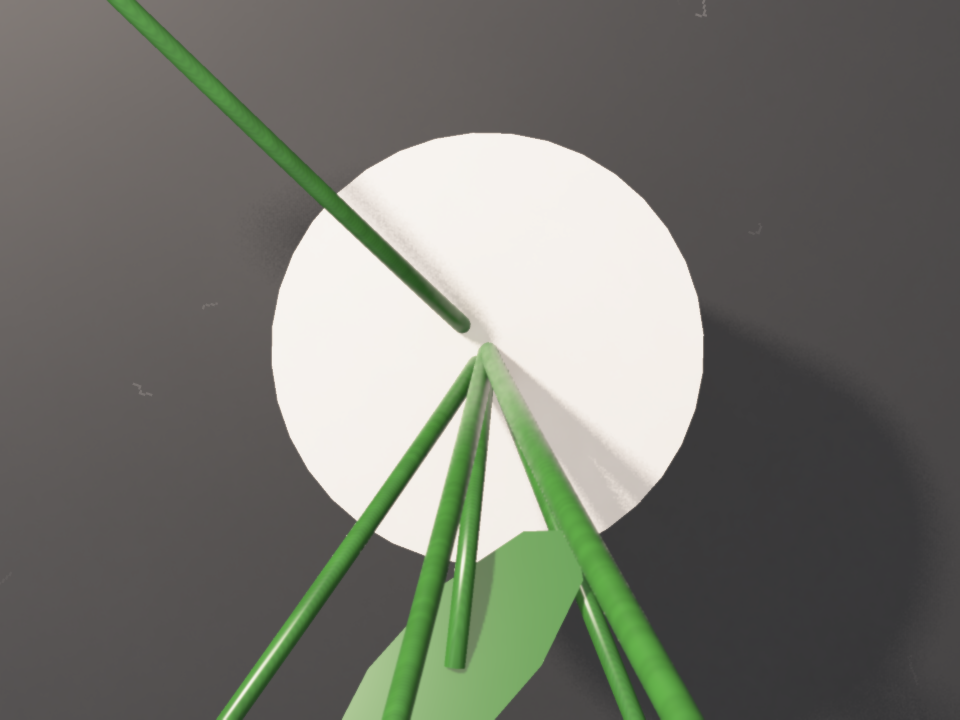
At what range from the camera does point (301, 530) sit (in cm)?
51.7

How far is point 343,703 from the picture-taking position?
518 millimetres

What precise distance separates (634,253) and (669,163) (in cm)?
8.9

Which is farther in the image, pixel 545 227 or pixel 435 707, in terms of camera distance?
pixel 545 227

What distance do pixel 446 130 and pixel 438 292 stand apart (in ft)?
0.351

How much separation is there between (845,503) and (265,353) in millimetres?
155

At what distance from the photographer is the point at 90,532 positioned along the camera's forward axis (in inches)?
20.34

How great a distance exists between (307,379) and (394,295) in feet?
0.086

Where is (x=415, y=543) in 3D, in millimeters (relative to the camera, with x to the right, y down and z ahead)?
(-14, 40, 432)

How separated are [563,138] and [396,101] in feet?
0.144

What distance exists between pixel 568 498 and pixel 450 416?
0.474 ft

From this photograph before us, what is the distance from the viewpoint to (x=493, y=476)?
43.2 centimetres

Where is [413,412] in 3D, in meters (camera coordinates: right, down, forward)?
(-0.014, 0.011, 0.432)

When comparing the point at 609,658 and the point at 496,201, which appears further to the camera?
the point at 496,201

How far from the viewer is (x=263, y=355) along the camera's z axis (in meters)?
0.515

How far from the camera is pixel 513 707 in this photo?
1.699ft

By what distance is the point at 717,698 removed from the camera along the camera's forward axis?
1.699ft

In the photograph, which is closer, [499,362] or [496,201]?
[499,362]

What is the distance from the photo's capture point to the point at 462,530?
37.7 cm

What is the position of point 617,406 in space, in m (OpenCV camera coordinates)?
(0.030, 0.010, 0.432)

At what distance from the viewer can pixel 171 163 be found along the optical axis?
0.514 metres
